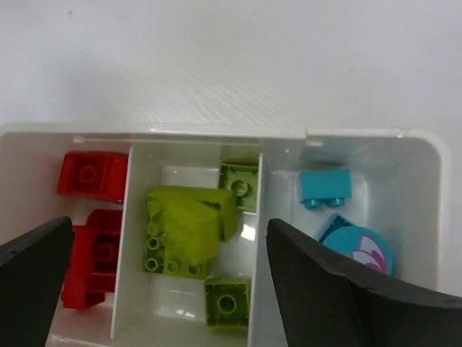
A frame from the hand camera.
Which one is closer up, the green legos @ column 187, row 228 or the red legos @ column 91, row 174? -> the green legos
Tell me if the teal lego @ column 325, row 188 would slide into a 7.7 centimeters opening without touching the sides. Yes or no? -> yes
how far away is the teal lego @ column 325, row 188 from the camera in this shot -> 23.3 centimeters
